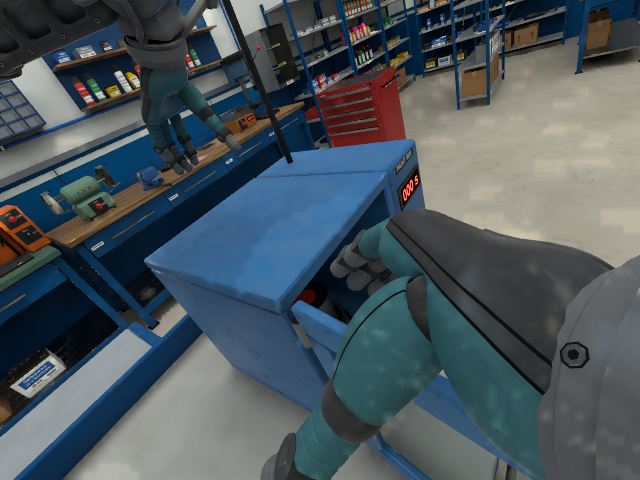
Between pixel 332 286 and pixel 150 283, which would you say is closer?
pixel 332 286

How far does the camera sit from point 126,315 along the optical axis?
2.70 meters

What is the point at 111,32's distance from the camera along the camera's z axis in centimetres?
253.7

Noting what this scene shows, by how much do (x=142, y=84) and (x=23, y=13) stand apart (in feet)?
0.39

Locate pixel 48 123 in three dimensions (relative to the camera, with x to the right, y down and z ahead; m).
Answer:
(-2.092, -0.898, 2.295)

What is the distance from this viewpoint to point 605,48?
373.4 centimetres

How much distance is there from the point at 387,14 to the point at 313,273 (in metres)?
7.61

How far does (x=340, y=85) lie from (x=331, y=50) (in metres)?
2.21

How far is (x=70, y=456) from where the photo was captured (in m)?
0.58

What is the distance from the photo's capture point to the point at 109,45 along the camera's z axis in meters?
2.44

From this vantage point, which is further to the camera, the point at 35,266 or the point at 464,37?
the point at 464,37

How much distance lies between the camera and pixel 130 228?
86.58 inches

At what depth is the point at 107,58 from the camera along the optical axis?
99.71 inches

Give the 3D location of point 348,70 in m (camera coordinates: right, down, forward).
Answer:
(0.467, -2.775, 4.876)

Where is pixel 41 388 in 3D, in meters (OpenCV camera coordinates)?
(-1.826, 0.974, 1.953)

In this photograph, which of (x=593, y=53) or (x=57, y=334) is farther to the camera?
(x=593, y=53)

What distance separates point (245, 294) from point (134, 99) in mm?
3163

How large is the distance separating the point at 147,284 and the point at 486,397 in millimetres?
3048

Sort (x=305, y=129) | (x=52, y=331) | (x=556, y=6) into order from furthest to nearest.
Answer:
(x=556, y=6) → (x=305, y=129) → (x=52, y=331)

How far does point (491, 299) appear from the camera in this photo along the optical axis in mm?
62

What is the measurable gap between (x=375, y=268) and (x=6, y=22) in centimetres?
45.7

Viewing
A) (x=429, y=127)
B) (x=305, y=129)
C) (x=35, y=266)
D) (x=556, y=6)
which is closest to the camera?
(x=35, y=266)

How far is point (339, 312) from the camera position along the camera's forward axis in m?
0.62
